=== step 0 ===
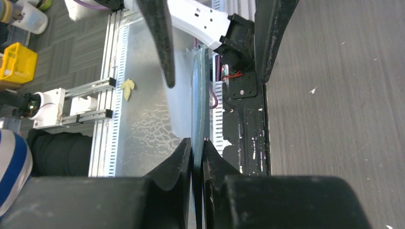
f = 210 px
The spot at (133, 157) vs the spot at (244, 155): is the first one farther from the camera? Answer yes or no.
yes
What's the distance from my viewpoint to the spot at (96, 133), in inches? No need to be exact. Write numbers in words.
twenty-nine inches
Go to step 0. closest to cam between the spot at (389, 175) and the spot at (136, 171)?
the spot at (389, 175)
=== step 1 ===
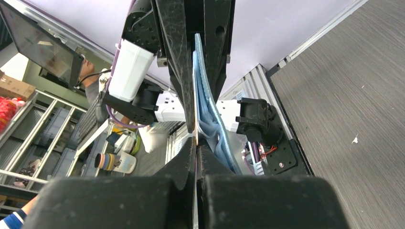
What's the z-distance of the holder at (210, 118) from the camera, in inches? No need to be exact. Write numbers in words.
six inches
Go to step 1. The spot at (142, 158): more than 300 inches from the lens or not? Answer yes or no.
no
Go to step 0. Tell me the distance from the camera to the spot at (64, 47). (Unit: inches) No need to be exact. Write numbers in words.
one hundred inches
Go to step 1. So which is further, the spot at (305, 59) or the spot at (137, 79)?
the spot at (305, 59)
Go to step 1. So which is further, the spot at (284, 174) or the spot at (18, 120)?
the spot at (18, 120)
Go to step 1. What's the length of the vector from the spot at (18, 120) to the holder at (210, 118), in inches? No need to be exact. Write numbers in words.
one hundred sixty-eight inches
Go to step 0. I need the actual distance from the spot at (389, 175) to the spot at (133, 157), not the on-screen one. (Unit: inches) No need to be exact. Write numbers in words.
twenty-four inches
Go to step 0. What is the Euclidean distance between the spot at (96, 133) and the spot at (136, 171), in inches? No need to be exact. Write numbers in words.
nine inches
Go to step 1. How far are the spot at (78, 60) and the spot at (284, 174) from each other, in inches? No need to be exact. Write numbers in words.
twenty-three inches
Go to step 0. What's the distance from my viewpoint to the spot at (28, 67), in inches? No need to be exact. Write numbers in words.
one hundred seven inches
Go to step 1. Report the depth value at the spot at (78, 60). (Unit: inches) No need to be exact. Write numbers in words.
twenty-one inches
